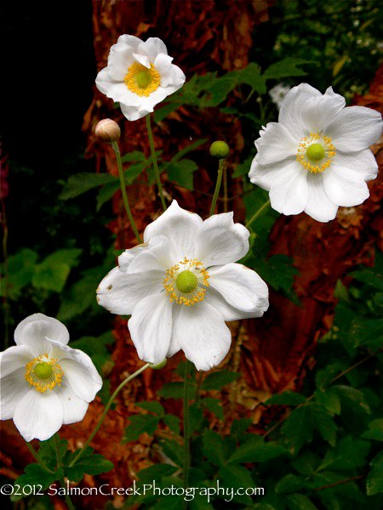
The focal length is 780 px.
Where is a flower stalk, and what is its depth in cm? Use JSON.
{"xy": [124, 190], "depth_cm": 37.2}
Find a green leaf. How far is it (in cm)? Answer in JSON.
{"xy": [256, 451], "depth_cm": 44.2}
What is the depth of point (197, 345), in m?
0.357
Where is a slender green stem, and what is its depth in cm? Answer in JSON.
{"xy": [186, 424], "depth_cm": 39.6}
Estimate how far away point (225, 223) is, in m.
0.345
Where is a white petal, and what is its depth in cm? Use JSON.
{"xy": [151, 328], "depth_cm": 35.3}
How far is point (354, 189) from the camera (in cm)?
37.9
